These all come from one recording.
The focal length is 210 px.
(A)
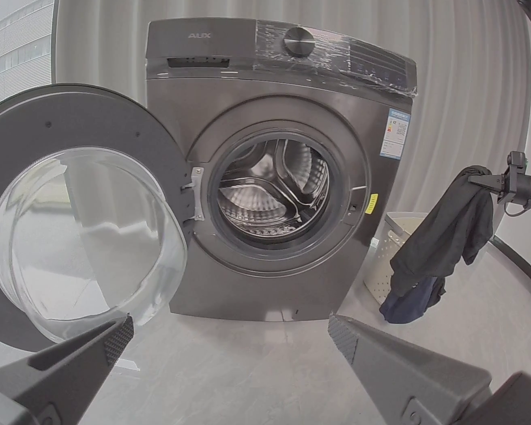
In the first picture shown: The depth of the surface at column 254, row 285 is 24 inches.
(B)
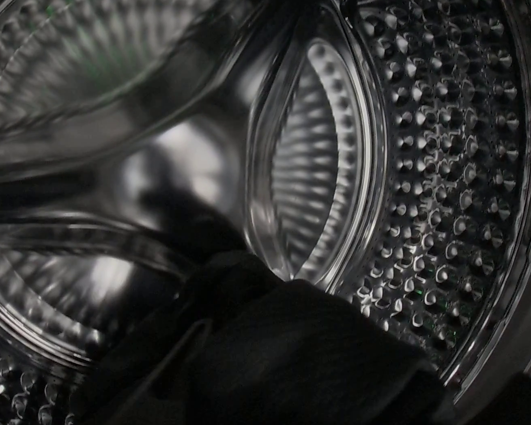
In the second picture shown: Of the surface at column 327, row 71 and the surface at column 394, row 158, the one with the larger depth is the surface at column 394, row 158.
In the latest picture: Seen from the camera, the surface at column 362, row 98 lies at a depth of 9 inches.
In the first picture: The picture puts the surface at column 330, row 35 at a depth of 13 inches.
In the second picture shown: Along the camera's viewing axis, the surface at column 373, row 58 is 8 inches out.
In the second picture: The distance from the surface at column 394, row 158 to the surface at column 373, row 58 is 5 inches.
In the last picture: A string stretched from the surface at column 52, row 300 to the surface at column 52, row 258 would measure 2 inches.
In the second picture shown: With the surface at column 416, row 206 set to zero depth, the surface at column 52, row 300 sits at -5 inches.
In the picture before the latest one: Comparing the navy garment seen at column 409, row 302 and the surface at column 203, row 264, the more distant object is the navy garment seen at column 409, row 302.
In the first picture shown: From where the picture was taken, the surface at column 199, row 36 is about 12 inches away.
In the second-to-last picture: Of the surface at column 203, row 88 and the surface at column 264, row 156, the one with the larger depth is the surface at column 264, row 156.
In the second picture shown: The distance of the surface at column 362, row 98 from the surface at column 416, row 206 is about 6 inches.
